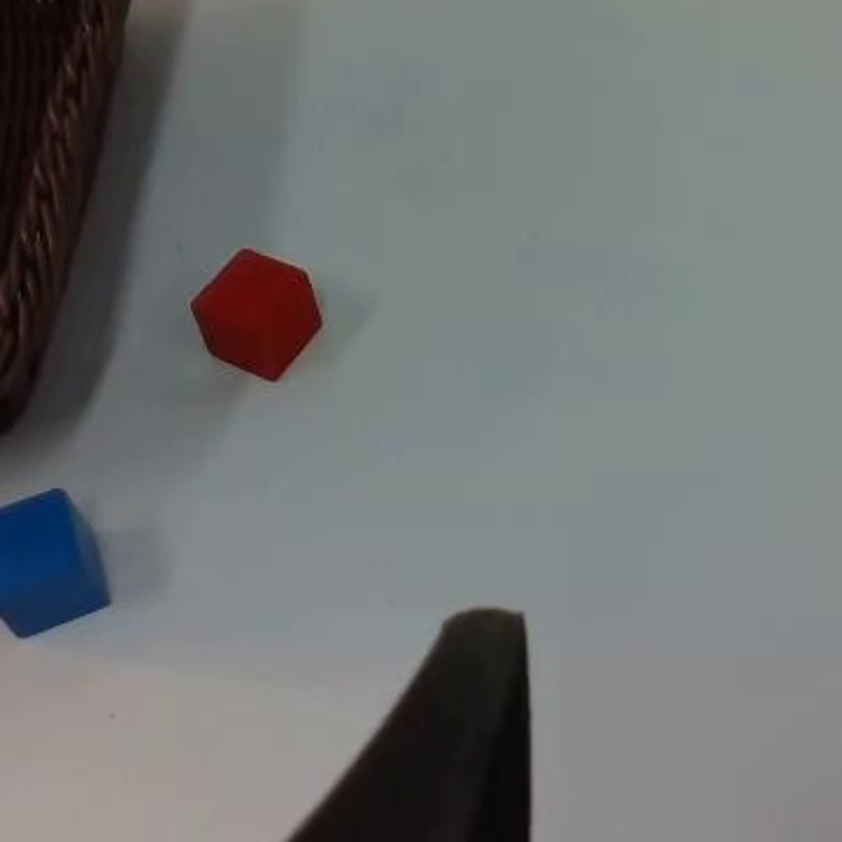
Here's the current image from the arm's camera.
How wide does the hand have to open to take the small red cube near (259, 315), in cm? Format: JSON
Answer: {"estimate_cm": 4.0}
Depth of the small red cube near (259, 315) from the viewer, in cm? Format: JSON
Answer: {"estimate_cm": 47.9}
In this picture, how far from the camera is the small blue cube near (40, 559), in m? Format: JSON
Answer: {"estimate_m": 0.416}
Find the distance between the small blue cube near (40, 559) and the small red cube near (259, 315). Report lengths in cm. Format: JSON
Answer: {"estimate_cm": 10.7}
